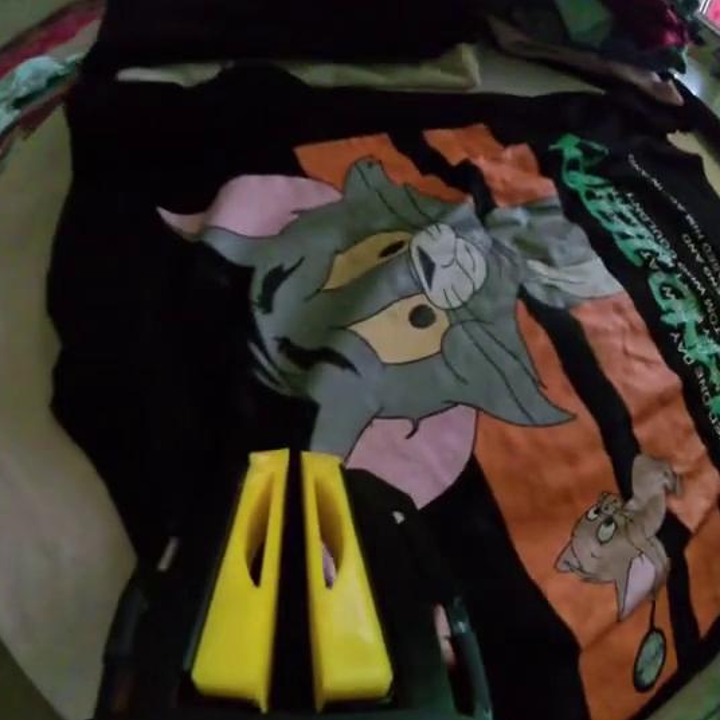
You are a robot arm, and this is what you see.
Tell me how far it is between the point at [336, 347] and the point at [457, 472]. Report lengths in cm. 8.4
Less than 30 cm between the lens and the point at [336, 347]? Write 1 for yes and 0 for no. 1
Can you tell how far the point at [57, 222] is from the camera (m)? 0.237
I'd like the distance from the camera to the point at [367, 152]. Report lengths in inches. 10.0
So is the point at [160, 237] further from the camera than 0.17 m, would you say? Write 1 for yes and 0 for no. 1
